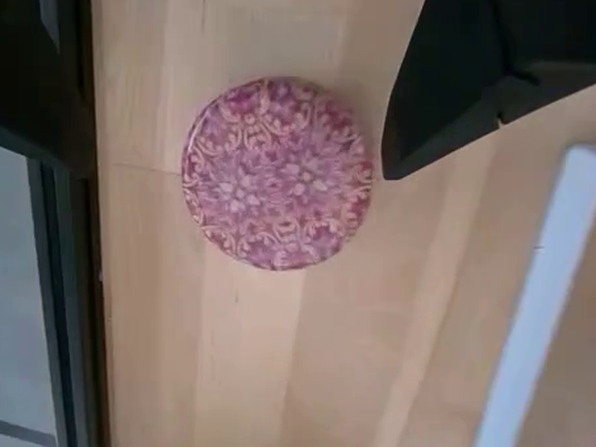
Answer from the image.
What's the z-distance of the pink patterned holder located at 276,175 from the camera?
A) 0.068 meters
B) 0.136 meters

B

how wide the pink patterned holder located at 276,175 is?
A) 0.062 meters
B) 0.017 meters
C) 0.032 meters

A

